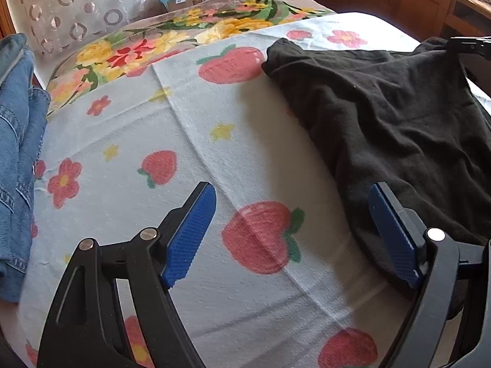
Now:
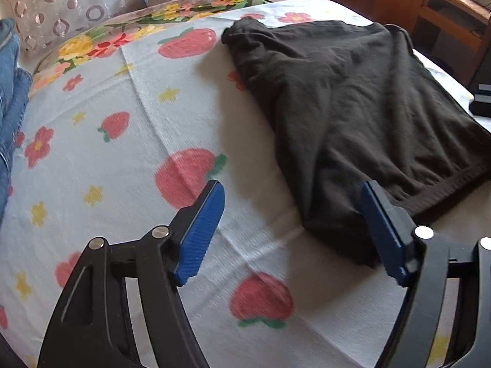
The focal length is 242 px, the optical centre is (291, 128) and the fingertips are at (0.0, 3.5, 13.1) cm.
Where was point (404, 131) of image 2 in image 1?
[461, 176]
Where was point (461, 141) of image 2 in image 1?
out of view
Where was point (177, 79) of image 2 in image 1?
[228, 111]
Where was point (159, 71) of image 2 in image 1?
[204, 99]
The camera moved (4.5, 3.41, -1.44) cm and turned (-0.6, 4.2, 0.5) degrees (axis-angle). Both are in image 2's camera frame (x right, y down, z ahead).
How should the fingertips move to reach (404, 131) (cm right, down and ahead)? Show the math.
Match in image 1: (461, 176)
Lens distortion: too large to triangulate
Depth ≈ 18.8 cm
Right of the camera ≈ 9.5 cm
Down from the camera ≈ 0.2 cm
Offset = (right, down, depth) - fingertips = (9.5, 0.2, 18.8) - (0.0, 3.5, 13.1) = (9.5, -3.3, 5.7) cm
Between the fingers? no
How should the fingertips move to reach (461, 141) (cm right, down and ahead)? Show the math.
Match in image 1: out of view, so can't triangulate
Depth ≈ 18.7 cm
Right of the camera ≈ 16.1 cm
Down from the camera ≈ 1.2 cm
Offset = (right, down, depth) - fingertips = (16.1, 1.2, 18.7) - (0.0, 3.5, 13.1) = (16.1, -2.3, 5.6) cm
Between the fingers? no
